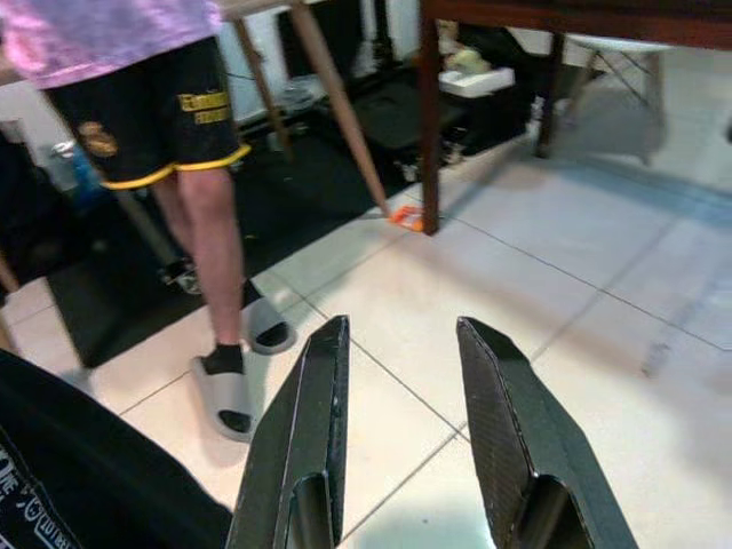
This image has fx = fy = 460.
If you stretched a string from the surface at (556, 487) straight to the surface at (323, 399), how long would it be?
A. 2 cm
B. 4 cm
B.
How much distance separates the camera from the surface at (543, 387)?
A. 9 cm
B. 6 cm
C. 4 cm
A.
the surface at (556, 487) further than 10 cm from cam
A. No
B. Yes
A.
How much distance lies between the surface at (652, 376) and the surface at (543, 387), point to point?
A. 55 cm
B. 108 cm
B.
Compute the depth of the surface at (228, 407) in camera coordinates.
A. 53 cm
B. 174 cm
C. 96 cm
C.
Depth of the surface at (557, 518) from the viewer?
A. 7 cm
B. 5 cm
A.
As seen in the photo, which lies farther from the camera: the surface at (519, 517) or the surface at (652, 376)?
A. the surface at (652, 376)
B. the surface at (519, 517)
A.
